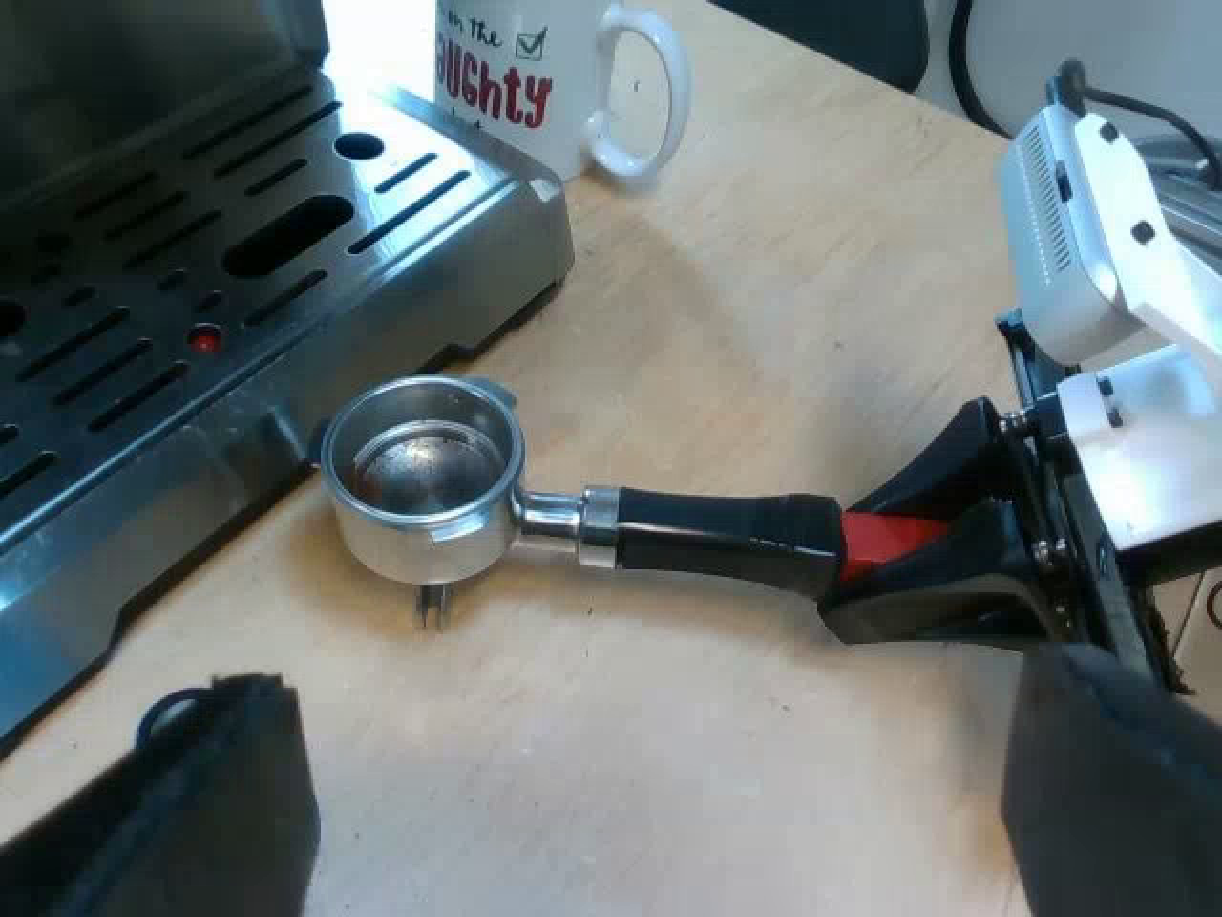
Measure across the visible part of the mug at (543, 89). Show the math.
Physical span ≈ 11.5 cm
Edge pixels: (436, 89), (690, 89)
Span in the image = 690 - 436 = 254 px
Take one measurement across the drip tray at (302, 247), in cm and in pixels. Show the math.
Physical span ≈ 13.4 cm
Edge pixels: (56, 187), (295, 478)
Span in the image = √((295 - 56)² + (478 - 187)²) = 377 px
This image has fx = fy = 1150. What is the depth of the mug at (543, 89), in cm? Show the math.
Distance = focal length · physical span / span in the image = 1150 · 11.5 / 254 = 52.1 cm
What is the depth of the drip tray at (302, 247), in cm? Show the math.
Distance = focal length · physical span / span in the image = 1150 · 13.4 / 377 = 40.9 cm
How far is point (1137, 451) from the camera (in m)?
0.306
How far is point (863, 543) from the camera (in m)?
0.362
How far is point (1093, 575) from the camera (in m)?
0.308
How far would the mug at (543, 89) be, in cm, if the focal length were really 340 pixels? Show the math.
Distance = focal length · physical span / span in the image = 340 · 11.5 / 254 = 15.4 cm
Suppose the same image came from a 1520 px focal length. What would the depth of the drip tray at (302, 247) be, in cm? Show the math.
Distance = focal length · physical span / span in the image = 1520 · 13.4 / 377 = 54.0 cm
